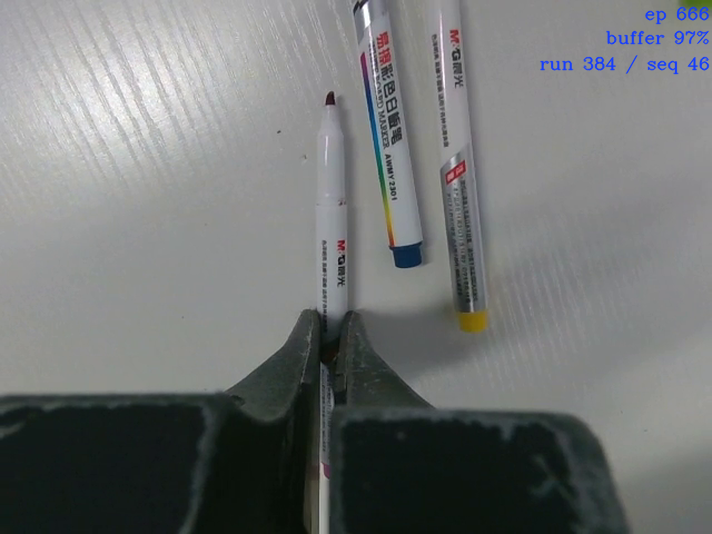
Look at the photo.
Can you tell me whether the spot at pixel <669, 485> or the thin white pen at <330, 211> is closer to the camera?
thin white pen at <330, 211>
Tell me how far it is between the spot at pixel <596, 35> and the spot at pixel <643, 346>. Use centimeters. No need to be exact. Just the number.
10
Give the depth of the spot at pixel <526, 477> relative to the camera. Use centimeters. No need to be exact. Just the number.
3
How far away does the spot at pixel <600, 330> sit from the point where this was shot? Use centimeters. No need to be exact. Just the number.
15
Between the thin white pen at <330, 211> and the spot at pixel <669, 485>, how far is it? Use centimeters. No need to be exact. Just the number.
16
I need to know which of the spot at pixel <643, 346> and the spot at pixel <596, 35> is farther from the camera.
spot at pixel <643, 346>
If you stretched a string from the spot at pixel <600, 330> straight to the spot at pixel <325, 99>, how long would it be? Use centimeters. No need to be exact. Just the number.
12
